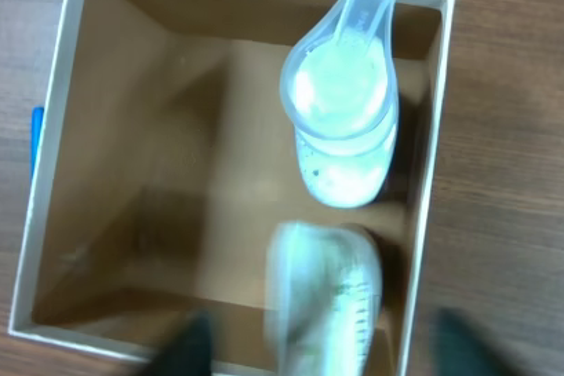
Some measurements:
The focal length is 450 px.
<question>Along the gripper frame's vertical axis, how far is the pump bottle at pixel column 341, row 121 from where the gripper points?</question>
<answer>2.3 centimetres up.</answer>
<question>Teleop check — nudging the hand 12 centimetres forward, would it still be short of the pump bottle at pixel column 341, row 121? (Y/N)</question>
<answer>N.</answer>
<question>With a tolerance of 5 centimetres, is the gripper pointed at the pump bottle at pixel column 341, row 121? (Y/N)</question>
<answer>Y.</answer>
